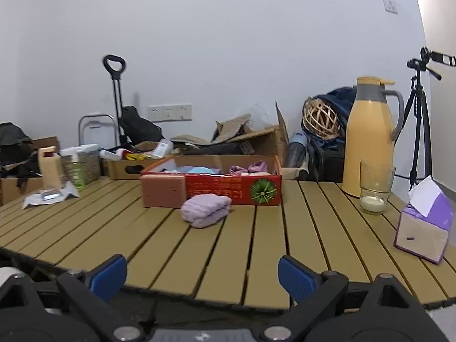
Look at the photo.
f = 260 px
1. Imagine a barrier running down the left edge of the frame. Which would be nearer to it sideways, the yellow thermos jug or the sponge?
The sponge.
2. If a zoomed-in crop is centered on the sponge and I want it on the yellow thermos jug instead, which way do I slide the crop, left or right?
Right.
